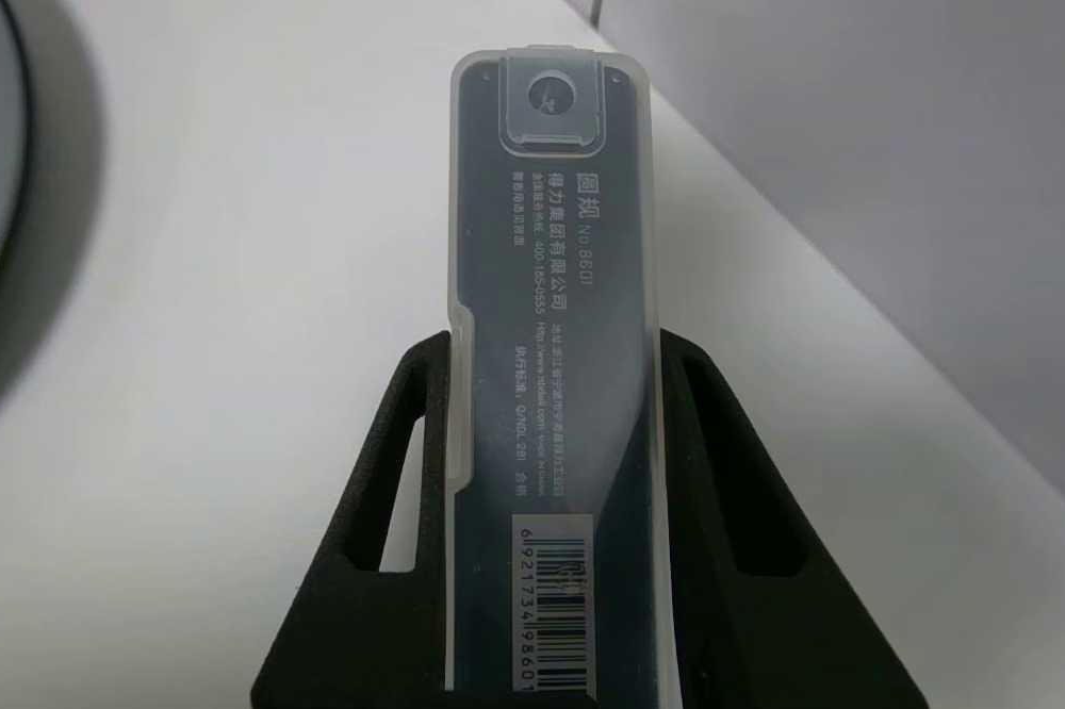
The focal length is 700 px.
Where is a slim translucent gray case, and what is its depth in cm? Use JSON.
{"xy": [559, 573], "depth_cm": 11.6}
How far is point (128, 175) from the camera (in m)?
0.198
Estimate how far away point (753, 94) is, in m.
0.184
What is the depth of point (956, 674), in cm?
18.3
